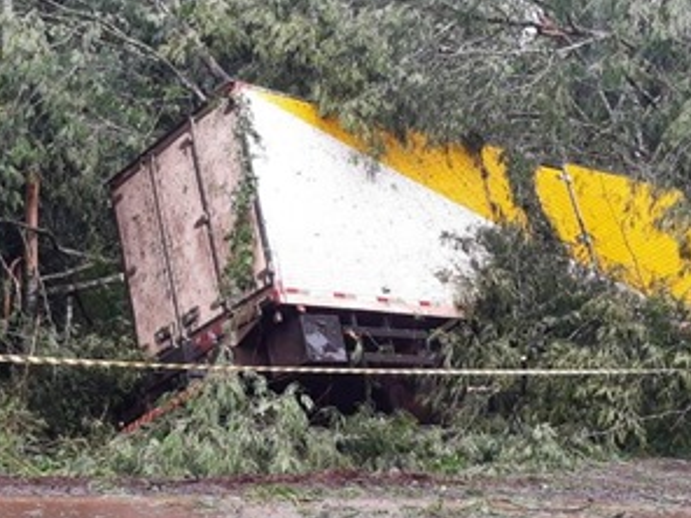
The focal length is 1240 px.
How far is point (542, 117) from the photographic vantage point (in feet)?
37.1

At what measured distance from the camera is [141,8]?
1277 centimetres

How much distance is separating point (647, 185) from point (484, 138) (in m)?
1.53

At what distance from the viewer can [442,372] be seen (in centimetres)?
947

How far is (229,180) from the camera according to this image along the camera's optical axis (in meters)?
9.87

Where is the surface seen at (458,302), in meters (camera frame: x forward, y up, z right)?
(10.49, -0.37, 0.96)

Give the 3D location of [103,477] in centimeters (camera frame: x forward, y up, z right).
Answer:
(783, -139, -153)

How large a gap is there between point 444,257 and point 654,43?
119 inches

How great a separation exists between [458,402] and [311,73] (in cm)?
327

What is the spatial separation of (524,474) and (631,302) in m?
2.45

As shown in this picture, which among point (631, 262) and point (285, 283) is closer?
point (285, 283)

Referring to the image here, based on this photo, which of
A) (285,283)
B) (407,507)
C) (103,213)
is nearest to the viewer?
(407,507)

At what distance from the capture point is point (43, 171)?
1083cm

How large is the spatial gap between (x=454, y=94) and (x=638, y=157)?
80.0 inches

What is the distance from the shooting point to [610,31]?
38.5 ft

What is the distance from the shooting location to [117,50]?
39.4 feet

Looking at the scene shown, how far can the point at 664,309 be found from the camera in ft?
34.7

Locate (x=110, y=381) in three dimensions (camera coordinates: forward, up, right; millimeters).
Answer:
(10598, -1052, -2006)

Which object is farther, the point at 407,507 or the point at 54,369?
the point at 54,369

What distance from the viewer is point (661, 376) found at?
1027 cm

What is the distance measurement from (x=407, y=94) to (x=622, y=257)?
2.82 meters

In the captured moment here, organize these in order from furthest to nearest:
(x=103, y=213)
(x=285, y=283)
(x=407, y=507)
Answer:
(x=103, y=213)
(x=285, y=283)
(x=407, y=507)

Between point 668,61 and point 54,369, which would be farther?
point 668,61
